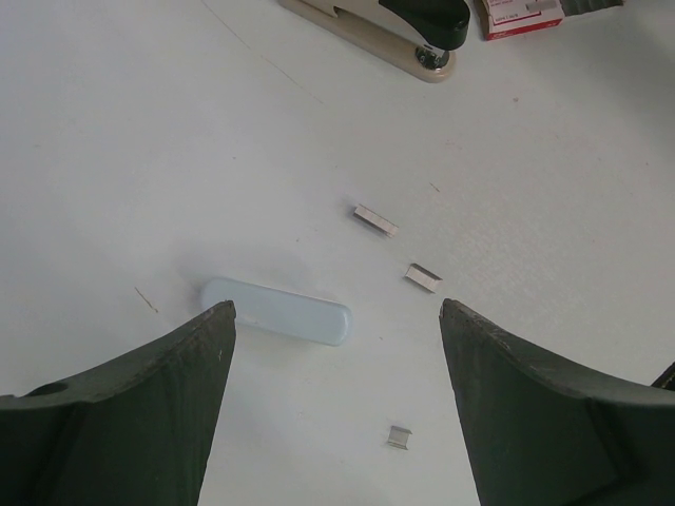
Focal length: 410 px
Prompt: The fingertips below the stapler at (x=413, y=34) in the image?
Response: Yes.

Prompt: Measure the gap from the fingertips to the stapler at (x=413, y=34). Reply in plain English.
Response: The stapler at (x=413, y=34) is located 0.245m from the end effector's fingertips.

